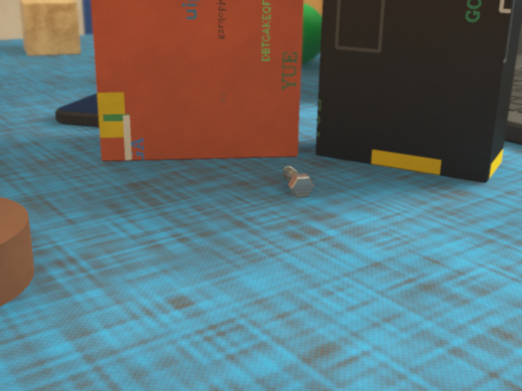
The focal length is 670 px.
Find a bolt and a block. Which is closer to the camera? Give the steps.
Bolt: pixel (298, 182), depth ≈ 28.7 cm
Block: pixel (50, 27), depth ≈ 65.8 cm
Comparison: 28.7 < 65.8
Answer: bolt
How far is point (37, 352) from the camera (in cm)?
17.6
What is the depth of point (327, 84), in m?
0.336
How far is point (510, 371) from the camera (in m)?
0.172
